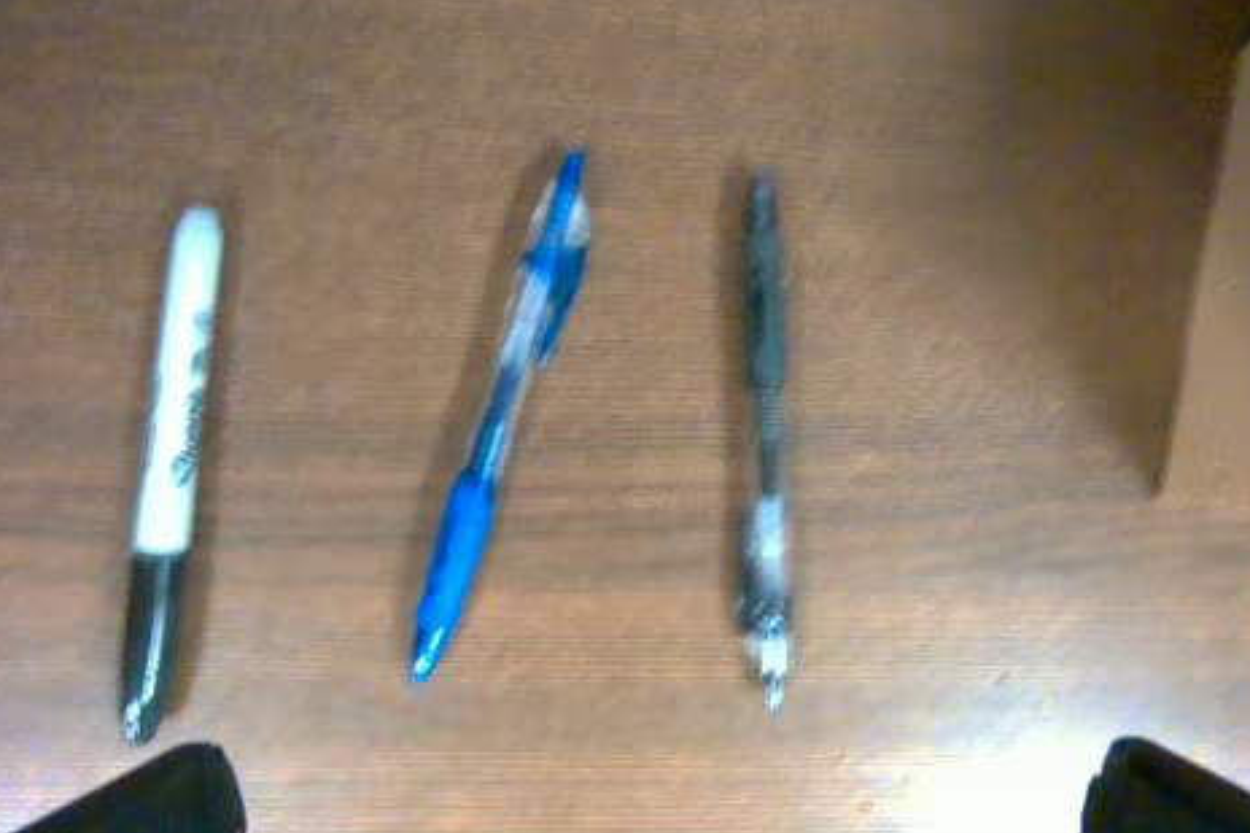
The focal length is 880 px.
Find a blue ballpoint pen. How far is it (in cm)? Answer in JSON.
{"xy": [553, 265], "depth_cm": 22.7}
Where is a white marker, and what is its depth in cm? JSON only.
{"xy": [195, 260], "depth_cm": 21.6}
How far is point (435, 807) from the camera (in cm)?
23.9
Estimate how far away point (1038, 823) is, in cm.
25.9
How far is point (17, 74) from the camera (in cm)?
21.8
